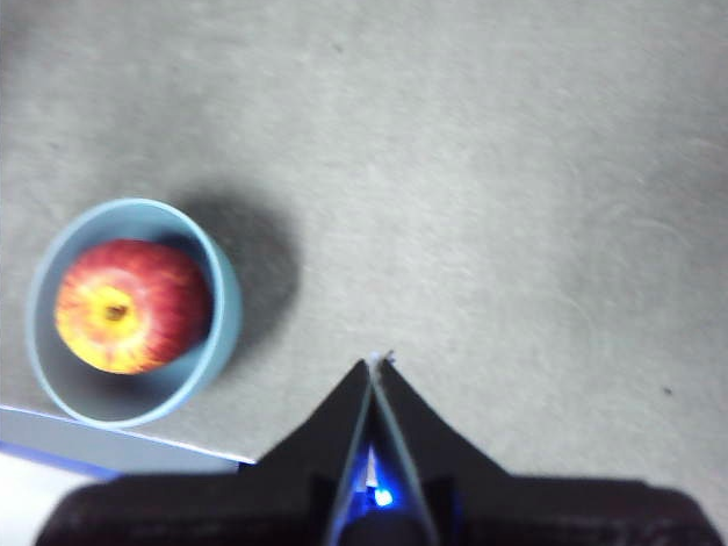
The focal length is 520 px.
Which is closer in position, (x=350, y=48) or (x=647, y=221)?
(x=647, y=221)

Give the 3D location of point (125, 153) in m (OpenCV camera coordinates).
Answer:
(-0.165, -0.082, 0.367)

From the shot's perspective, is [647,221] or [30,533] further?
[30,533]

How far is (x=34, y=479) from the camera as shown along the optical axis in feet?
1.14

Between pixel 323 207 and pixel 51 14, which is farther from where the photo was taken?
pixel 51 14

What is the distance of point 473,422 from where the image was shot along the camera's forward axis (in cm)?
27.8

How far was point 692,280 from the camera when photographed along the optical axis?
0.26m

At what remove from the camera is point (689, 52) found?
27.8cm

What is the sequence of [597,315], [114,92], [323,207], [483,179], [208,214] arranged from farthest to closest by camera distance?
[114,92]
[208,214]
[323,207]
[483,179]
[597,315]

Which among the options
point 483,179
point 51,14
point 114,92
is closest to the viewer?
point 483,179

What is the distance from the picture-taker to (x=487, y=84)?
0.31 metres

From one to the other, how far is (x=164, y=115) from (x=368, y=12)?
0.15 m

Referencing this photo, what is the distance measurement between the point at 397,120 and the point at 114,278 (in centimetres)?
18.2

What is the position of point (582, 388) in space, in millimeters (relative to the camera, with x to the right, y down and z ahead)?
(111, 59, 266)

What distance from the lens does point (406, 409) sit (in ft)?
0.33

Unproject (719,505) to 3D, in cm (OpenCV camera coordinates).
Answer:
(16.7, 10.9, 24.2)

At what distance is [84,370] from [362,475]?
0.809ft

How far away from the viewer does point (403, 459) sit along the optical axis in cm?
8.5

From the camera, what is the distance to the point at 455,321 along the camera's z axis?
28.9cm

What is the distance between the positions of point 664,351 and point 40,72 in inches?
18.11

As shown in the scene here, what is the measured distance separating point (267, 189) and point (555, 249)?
0.18m

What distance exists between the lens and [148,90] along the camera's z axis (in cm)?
37.1

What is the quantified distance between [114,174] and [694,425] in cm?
37.9
